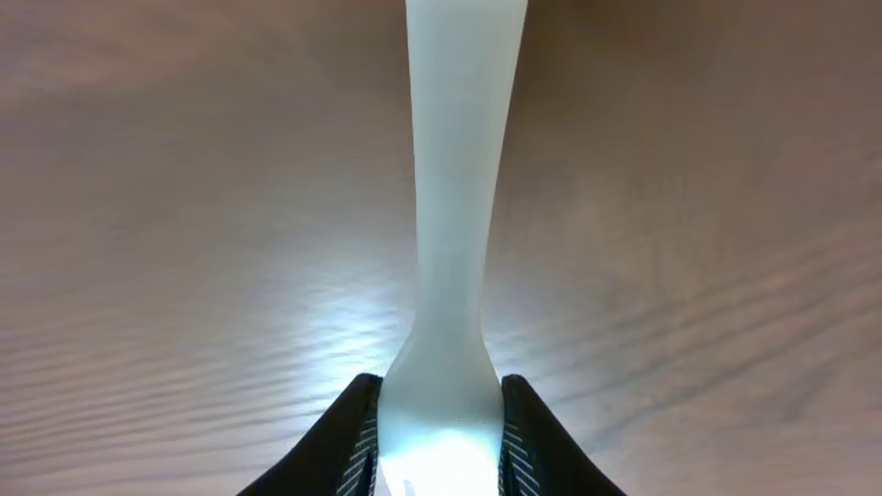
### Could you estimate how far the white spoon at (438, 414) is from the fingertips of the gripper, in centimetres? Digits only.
0.1

